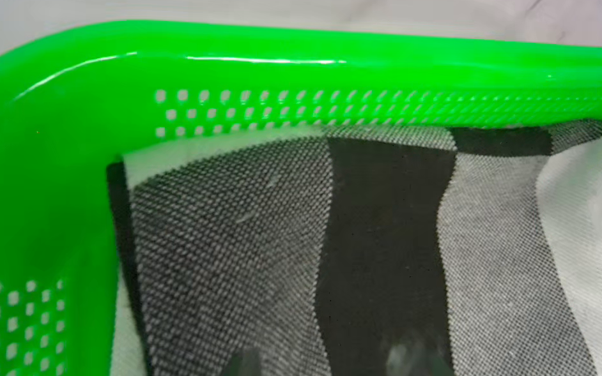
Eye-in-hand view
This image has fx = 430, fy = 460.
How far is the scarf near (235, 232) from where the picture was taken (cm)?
Estimated at 18.9 cm.
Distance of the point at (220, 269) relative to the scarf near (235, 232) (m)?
About 0.015 m apart.
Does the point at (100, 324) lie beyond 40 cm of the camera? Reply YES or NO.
NO
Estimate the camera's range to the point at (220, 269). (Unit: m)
Around 0.186 m.
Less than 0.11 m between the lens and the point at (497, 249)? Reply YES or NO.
NO
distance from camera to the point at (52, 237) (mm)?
It's 175 mm away.
